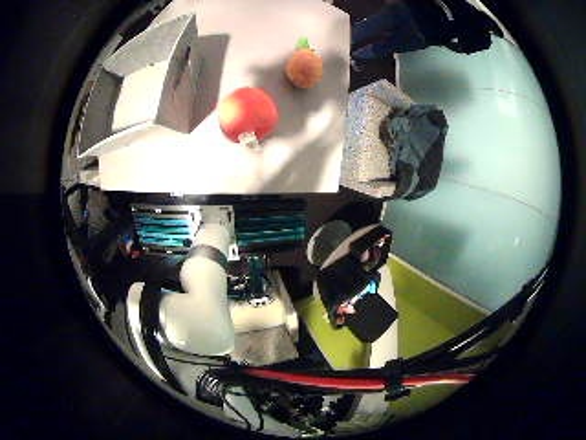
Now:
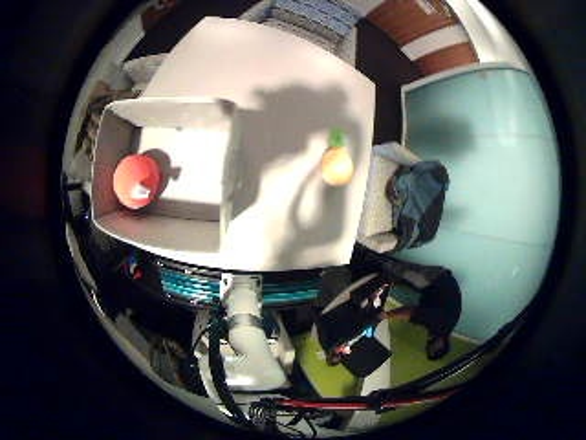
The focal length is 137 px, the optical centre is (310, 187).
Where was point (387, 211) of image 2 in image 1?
[383, 156]
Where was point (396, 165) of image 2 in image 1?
[389, 107]
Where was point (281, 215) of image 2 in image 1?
hidden
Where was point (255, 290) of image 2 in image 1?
[227, 225]
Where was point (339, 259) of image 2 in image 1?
[319, 184]
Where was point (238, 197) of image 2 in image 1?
[196, 108]
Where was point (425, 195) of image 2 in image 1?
[423, 139]
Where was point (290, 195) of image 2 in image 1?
hidden
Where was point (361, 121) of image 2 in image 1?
[334, 40]
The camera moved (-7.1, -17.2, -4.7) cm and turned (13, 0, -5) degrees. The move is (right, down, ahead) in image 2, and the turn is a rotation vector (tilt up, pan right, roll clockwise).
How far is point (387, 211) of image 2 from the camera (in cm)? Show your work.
In image 1: (383, 156)
Lens distortion: too large to triangulate
Depth ≈ 105.8 cm
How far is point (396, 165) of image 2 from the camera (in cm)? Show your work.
In image 1: (389, 107)
Lens distortion: too large to triangulate
Depth ≈ 108.9 cm
